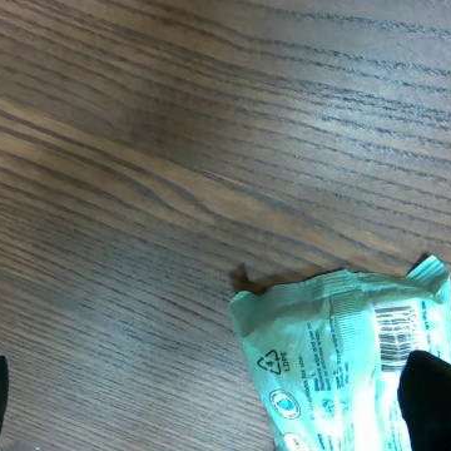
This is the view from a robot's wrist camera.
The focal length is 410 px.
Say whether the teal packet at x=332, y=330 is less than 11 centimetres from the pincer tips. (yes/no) Yes.
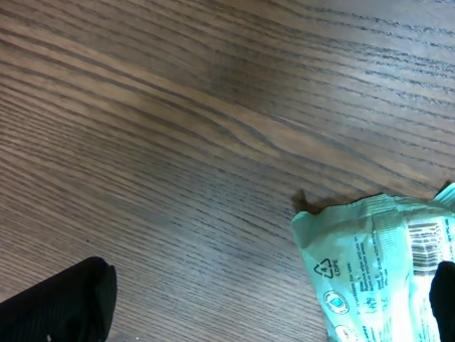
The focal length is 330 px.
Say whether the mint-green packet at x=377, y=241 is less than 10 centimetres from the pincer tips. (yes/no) Yes.
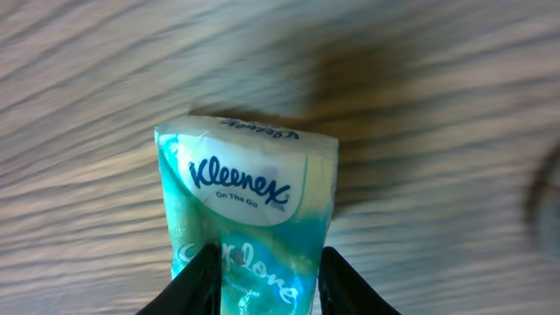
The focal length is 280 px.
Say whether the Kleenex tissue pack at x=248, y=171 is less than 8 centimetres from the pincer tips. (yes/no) Yes.
